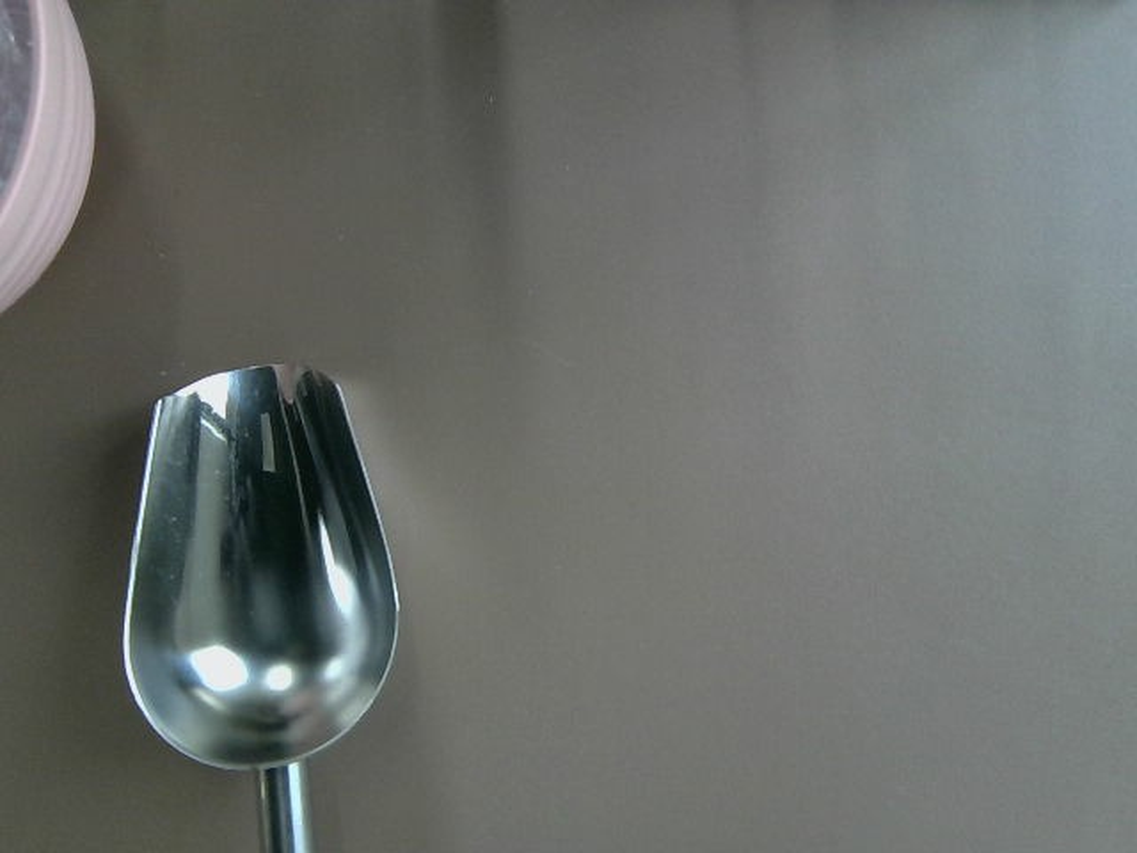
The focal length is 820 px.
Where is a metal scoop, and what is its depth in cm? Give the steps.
Position in the image: (256, 569)
Edges: (247, 768), (287, 368)
Apparent size = √((287 − 247)² + (768 − 368)²) = 402 px
Actual size ≈ 14.5 cm
Distance from the camera = focal length × actual size / apparent size = 820 × 14.5 / 402 = 29.6 cm
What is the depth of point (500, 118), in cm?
33.3
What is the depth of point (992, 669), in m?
0.345
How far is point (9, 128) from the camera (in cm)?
26.6
